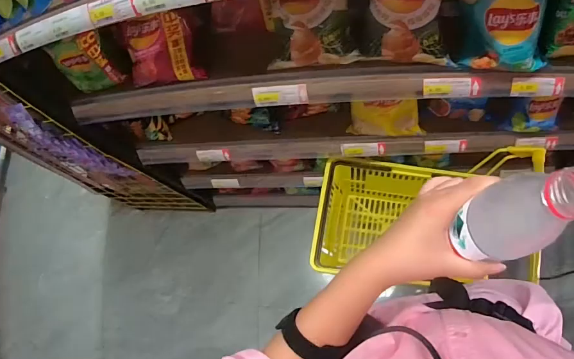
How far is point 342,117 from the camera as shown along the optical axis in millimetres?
868

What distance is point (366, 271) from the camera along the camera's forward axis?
0.335 meters

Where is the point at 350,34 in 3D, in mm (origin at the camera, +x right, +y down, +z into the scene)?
(92, -224, 578)

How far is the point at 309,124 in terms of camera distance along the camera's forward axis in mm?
901

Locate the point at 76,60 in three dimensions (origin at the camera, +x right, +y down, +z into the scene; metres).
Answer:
(-0.412, -0.205, 0.645)

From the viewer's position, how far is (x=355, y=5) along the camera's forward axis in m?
0.570

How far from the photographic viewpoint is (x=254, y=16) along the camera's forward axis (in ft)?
2.050

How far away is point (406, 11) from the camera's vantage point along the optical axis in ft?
1.626

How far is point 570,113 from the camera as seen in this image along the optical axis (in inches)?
27.54

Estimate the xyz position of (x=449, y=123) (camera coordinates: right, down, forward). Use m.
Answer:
(0.351, -0.122, 0.800)

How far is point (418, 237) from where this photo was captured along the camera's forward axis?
31.5cm

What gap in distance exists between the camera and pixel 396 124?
802 mm
